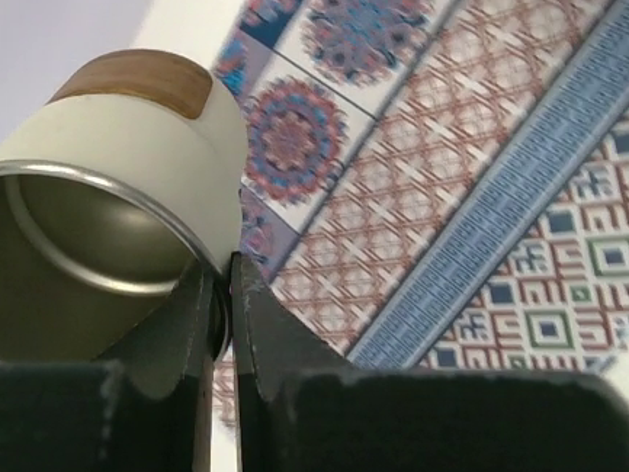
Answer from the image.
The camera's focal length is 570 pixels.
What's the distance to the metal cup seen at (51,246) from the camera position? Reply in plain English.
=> I'd estimate 0.176 m.
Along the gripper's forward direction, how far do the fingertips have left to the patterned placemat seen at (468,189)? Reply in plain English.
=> 0.178 m ahead.
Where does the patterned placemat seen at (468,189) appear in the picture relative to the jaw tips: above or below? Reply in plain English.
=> The patterned placemat seen at (468,189) appears above the jaw tips in the picture.
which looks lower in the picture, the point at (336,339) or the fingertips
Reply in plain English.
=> In the picture, the point at (336,339) appears lower than the fingertips.
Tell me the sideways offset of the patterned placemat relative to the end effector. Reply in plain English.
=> It's 0.169 m right.
